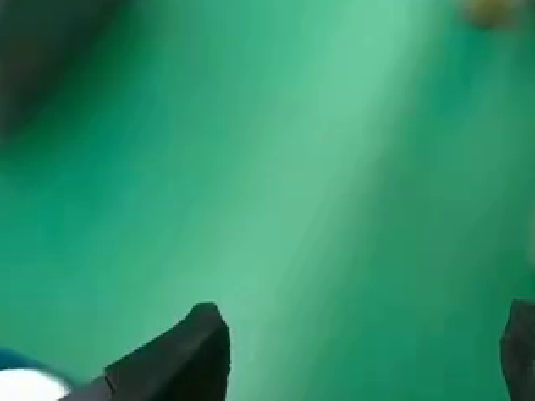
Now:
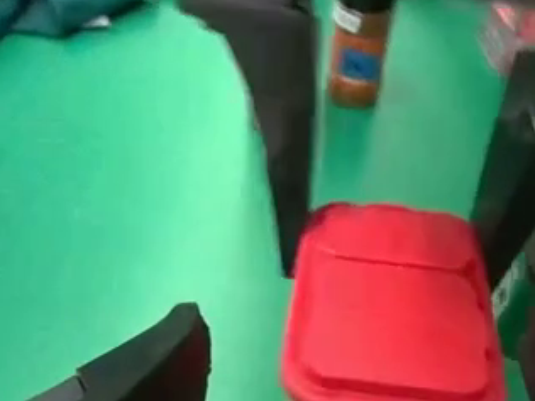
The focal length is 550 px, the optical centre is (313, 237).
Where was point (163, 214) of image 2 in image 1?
[377, 83]
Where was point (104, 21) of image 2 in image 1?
out of view
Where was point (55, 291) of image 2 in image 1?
[285, 133]
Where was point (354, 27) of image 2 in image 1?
out of view
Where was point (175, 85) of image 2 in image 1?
out of view
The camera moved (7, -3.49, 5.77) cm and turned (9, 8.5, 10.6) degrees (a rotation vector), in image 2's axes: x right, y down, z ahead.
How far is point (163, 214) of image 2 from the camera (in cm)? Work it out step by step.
In image 1: (377, 83)
Lens distortion: small
Without the rotation = (377, 83) rotated by (-9, -8.5, -10.6) degrees = (274, 172)
Disparity in x = 274 - 163 = 111 px
Pixels from centre = 274 - 313 = -39 px
Depth = (focal length · move right - pixels from centre · move ahead) / disparity = (550 · 7 - (-39) · 5.77) / 111 = (3850 - (-225.03)) / 111 = 4075.03 / 111 = 36.7 cm
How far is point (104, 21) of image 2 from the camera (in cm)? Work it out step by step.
In image 1: out of view, so can't triangulate
Depth by eye ≈ 49.3 cm
